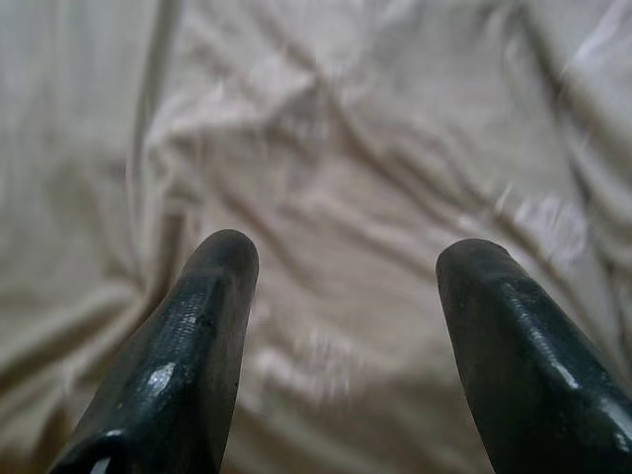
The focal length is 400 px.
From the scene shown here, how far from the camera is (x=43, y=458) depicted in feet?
0.903

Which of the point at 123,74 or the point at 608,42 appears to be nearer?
the point at 608,42

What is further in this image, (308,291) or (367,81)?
(367,81)

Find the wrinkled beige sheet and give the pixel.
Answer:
(336,128)

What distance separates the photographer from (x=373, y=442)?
288 mm

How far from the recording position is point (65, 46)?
1.323 feet

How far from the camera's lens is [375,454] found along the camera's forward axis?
0.290 meters

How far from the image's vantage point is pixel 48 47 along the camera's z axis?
40.2 centimetres

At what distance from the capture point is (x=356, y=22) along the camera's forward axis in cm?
42.4

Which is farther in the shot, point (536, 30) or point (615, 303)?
point (536, 30)

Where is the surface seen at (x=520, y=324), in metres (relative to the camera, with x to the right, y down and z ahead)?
(0.034, 0.015, 0.065)

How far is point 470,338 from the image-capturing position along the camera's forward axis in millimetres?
85

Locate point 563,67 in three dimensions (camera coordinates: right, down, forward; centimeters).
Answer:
(22.0, -15.1, 35.2)

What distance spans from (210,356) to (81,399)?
278mm

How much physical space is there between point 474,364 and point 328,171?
289 mm

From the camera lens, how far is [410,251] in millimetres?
325

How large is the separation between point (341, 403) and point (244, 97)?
10.89 inches

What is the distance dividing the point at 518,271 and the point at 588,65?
0.348m
